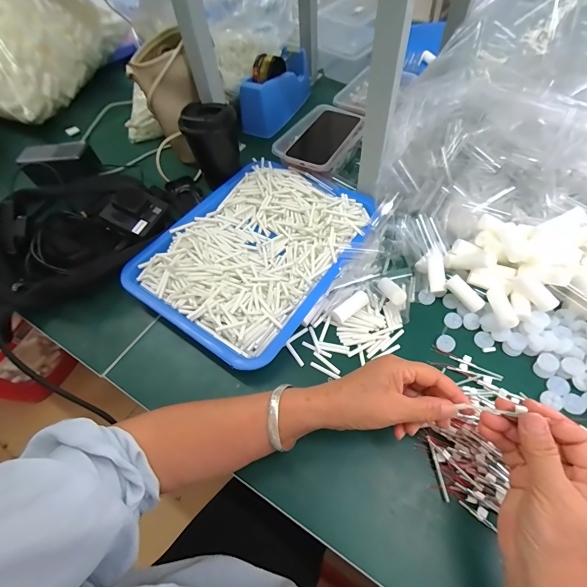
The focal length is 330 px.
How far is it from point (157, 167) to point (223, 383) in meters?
0.394

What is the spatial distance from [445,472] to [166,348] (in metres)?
0.350

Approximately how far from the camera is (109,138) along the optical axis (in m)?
0.674

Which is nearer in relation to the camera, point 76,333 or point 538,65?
point 76,333

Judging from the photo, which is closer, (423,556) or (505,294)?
(423,556)

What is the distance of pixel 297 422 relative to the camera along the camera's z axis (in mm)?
302

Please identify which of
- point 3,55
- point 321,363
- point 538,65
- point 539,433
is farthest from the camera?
point 3,55

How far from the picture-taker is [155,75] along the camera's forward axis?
0.508 m

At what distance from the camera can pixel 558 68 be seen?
498 millimetres

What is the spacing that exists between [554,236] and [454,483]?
0.315 m

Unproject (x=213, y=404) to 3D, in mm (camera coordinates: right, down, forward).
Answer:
(-78, 108, 319)

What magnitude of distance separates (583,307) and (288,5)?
72.7 centimetres

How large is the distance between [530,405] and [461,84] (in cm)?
38.2

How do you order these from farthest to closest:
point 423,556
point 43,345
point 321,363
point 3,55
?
point 43,345 > point 3,55 > point 321,363 > point 423,556

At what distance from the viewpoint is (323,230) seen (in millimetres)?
485

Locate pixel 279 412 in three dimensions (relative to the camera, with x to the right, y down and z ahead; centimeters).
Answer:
(-1.3, 11.0, 30.4)

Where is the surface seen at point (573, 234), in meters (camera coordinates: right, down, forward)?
(0.338, -0.071, 0.399)

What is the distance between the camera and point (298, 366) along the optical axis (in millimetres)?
407

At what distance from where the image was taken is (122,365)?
0.424 meters

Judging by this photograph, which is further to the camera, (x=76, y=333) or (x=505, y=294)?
(x=76, y=333)

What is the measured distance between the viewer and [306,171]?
53.6cm

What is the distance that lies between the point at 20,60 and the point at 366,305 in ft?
2.508

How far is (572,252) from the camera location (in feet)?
1.294
